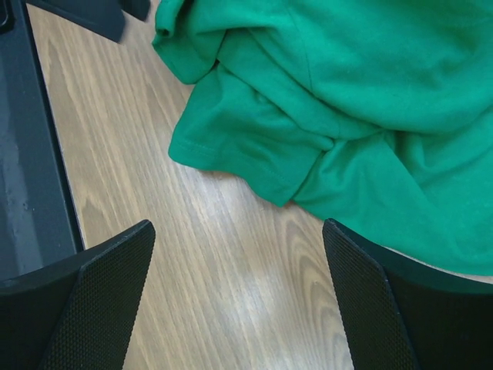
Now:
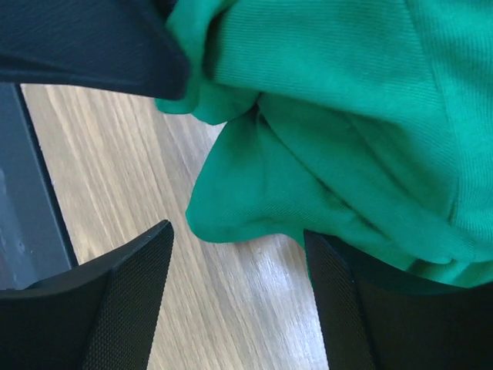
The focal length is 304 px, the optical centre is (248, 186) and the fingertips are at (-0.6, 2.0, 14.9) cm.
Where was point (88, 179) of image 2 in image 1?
[93, 144]
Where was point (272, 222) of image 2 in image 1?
[222, 129]
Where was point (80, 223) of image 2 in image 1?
[81, 178]
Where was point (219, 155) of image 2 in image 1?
[193, 101]
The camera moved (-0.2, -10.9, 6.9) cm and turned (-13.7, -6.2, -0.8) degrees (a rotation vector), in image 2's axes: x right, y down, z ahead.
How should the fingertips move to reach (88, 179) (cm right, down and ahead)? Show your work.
Match in image 1: (93, 144)
Lens distortion: small
Without the rotation = (93, 144) rotated by (13.7, 6.2, 0.8) degrees = (125, 68)
Shift in y = 68 − 179 = -111 px
Pixels from centre = 68 − 186 = -118 px
Depth = (focal length × move down − pixels from centre × move ahead) ÷ shift = (304 × (-10.9) − (-118) × 6.9) ÷ (-111) = (-3313.6 − (-814.2)) ÷ (-111) = -2499.4 ÷ (-111) = 22.5 cm
Right of the camera ≈ -12.0 cm
Down from the camera ≈ -0.5 cm
Offset = (right, down, depth) − fingertips = (-12.0, -0.5, 22.5) − (-0.6, 2.0, 14.9) = (-11.4, -2.5, 7.6) cm
Between the fingers? no
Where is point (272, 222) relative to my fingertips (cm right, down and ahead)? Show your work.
Match in image 1: (222, 129)
Lens distortion: small
Without the rotation = (222, 129) rotated by (13.7, 6.2, 0.8) degrees = (256, 49)
Shift in y = 49 − 222 = -173 px
Pixels from centre = 49 − 186 = -137 px
Depth = (focal length × move down − pixels from centre × move ahead) ÷ shift = (304 × (-10.9) − (-137) × 6.9) ÷ (-173) = (-3313.6 − (-945.3)) ÷ (-173) = -2368.3 ÷ (-173) = 13.7 cm
Right of the camera = (x − centre x) × depth ÷ focal length = (272 − 248) × 13.7 ÷ 304 = 1.1 cm
Down from the camera = (y − centre y) × depth ÷ focal length = (222 − 186) × 13.7 ÷ 304 = 1.6 cm
Offset = (right, down, depth) − fingertips = (1.1, 1.6, 13.7) − (-0.6, 2.0, 14.9) = (1.7, -0.4, -1.2) cm
Between the fingers? maybe
